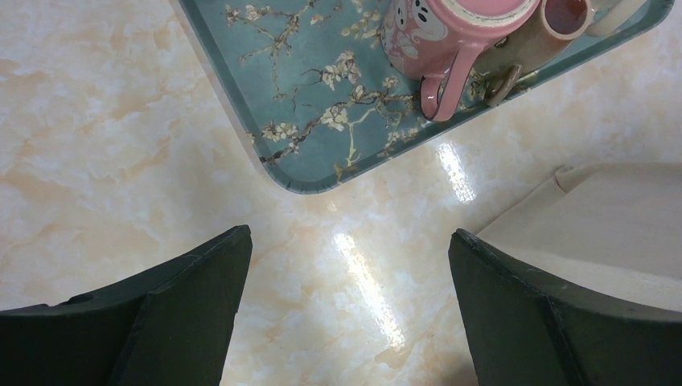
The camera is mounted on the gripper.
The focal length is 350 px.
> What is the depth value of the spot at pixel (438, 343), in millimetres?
352 mm
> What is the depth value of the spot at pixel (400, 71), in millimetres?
326 mm
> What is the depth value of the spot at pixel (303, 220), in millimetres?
332 mm
